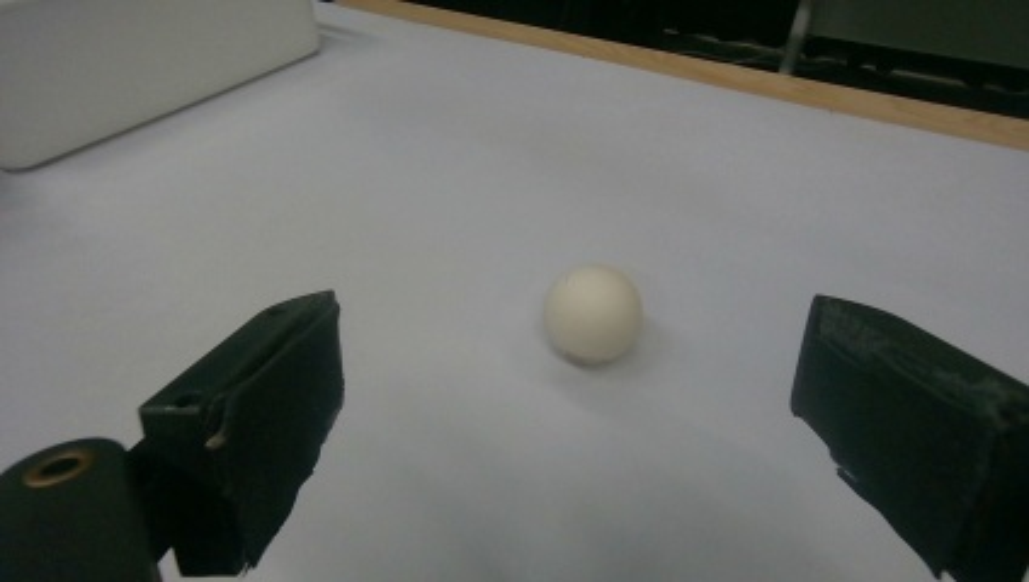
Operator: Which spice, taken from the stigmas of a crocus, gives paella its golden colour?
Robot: Saffron
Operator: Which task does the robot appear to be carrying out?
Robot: Reaching to grasp a small ball
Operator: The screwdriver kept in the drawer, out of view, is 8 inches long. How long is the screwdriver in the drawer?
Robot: The screwdriver in the drawer is 8 inches long.
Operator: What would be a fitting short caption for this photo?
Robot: Pale ball between open gripper jaws
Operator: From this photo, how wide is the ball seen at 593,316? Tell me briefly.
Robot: Roughly 0.039 m.
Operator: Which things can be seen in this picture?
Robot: Off-white ball, two dark gripper fingers, white surface, pale box-like object, wooden edge
